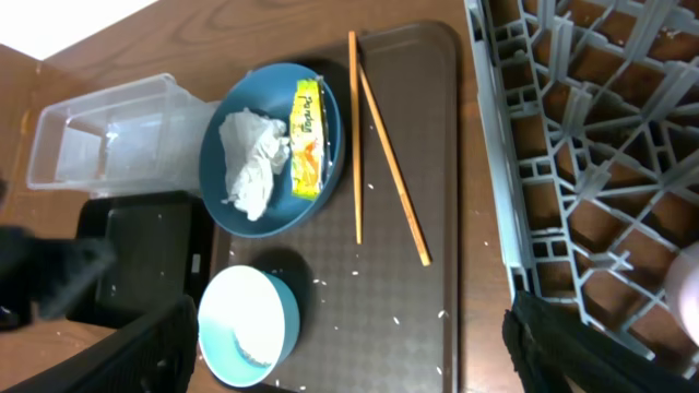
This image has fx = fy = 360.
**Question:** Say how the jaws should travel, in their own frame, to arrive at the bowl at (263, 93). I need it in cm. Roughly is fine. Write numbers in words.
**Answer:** Left: eleven centimetres, then up: zero centimetres, then forward: thirty-eight centimetres.

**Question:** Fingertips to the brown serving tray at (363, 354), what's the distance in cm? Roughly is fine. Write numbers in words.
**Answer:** Twenty-eight centimetres.

